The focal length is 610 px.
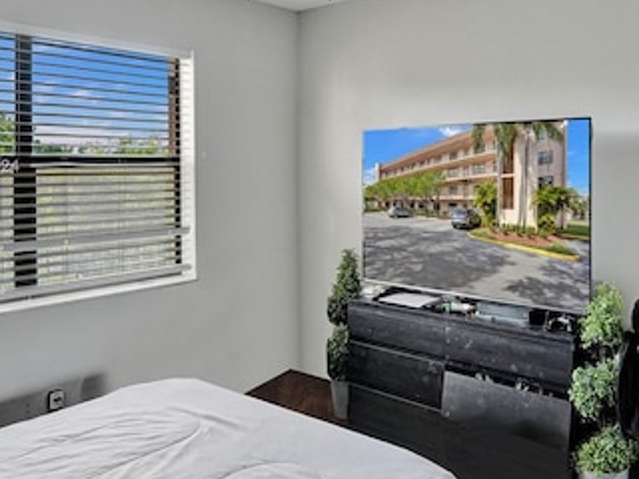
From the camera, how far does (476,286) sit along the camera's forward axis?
9.50ft

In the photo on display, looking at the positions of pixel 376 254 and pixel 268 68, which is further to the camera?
pixel 268 68

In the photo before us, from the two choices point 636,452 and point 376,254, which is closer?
point 636,452

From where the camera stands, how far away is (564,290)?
2.56m

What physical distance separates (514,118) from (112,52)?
2144 millimetres

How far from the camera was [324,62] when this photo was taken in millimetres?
3910

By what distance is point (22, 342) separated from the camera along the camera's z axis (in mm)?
3026

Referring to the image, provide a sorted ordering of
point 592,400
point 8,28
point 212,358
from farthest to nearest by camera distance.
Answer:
point 212,358 → point 8,28 → point 592,400

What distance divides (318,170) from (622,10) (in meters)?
2.11

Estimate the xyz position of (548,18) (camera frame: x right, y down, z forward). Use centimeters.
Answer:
(115, -111, 281)

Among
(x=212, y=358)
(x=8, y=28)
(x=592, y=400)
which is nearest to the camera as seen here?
(x=592, y=400)

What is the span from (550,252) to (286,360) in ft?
7.15

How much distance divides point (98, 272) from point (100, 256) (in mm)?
81

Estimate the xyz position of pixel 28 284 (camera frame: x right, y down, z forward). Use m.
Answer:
(-1.34, 0.19, 3.11)

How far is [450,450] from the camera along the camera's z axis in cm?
284

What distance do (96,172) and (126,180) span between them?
0.17 meters

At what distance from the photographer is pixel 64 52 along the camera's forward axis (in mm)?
3101

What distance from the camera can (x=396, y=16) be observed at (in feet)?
11.4

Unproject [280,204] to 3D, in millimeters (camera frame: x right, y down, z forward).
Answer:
(-240, -245, 4072)

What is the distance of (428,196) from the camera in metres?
3.03

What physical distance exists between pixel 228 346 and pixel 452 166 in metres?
1.82

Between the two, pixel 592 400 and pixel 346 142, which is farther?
pixel 346 142

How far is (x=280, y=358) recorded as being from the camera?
165 inches
